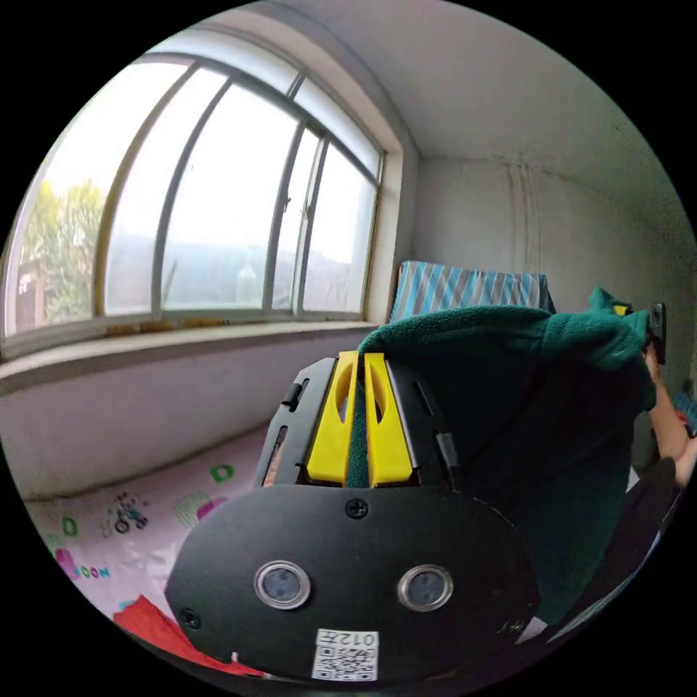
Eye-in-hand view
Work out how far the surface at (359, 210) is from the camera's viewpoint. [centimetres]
about 144.1 cm
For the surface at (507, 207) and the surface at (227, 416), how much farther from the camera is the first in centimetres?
about 67.6 cm
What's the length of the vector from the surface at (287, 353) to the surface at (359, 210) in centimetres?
about 131.4 cm
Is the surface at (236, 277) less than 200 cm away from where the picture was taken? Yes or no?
yes
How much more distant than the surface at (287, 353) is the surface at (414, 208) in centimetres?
about 78.0 cm
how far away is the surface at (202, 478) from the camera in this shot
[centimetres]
about 58.9 cm
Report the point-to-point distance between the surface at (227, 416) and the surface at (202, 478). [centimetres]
about 29.3 cm
